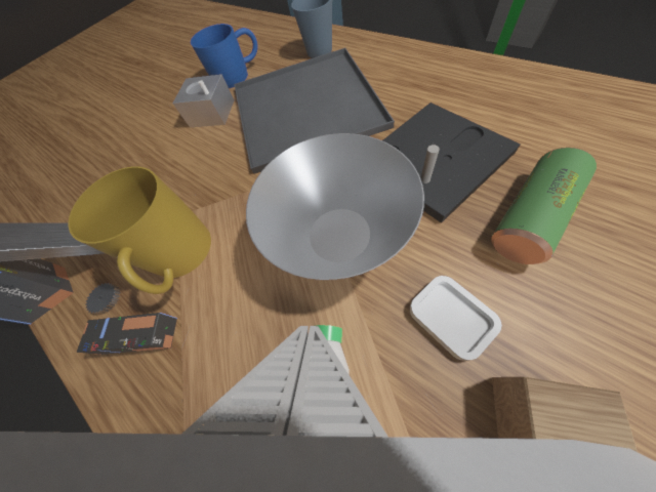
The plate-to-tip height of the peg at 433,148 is 0.051 m.
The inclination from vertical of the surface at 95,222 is 0°.
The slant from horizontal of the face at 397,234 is 58°.
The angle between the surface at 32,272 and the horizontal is 90°.
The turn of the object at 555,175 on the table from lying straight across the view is 51°.
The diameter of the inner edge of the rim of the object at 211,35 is 0.077 m.
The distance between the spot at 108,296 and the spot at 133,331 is 0.093 m.
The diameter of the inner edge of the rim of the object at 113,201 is 0.092 m.
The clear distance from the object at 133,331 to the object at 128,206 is 0.021 m.
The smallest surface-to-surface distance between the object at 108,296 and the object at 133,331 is 0.020 m.
